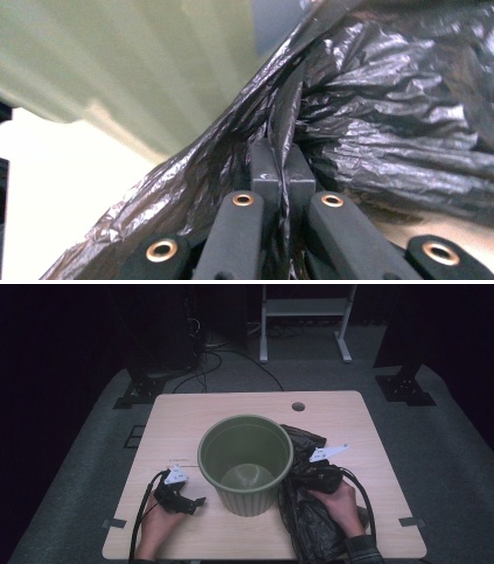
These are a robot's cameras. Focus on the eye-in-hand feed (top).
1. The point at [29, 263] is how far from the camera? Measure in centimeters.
17.5 cm
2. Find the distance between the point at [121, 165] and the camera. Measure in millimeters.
202 mm
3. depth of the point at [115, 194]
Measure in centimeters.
18.8 cm
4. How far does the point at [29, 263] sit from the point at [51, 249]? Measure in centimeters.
1.7 cm
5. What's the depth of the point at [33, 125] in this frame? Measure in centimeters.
26.8 cm
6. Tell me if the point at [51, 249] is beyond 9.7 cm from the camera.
yes
